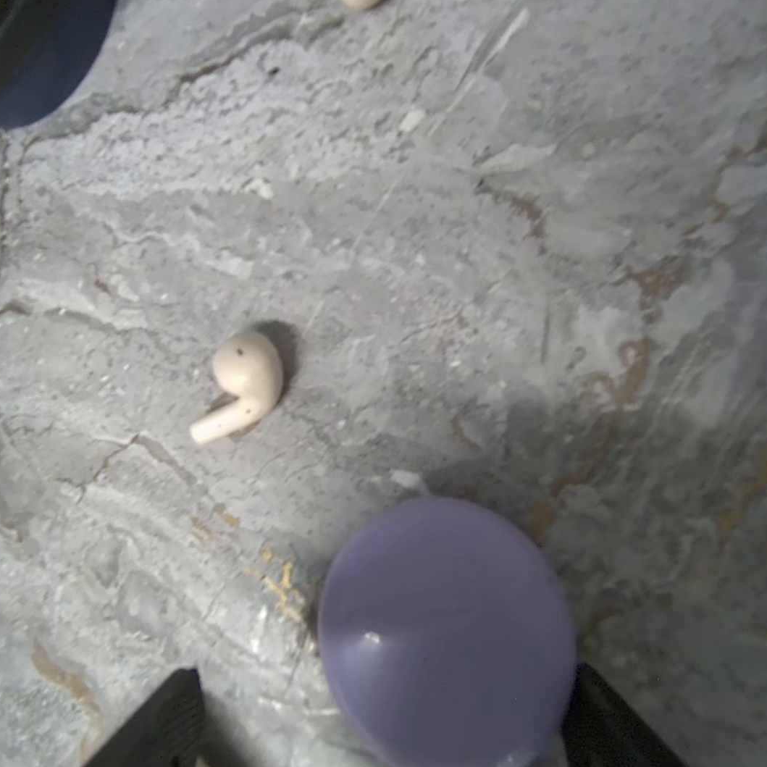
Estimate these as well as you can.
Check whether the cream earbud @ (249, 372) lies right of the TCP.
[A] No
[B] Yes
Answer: A
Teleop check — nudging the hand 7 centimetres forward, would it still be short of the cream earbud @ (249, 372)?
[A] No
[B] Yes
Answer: A
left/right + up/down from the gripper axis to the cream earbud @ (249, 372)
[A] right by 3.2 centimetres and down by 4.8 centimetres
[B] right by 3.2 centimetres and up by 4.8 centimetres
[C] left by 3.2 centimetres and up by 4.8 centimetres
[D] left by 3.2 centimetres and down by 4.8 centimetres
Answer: C
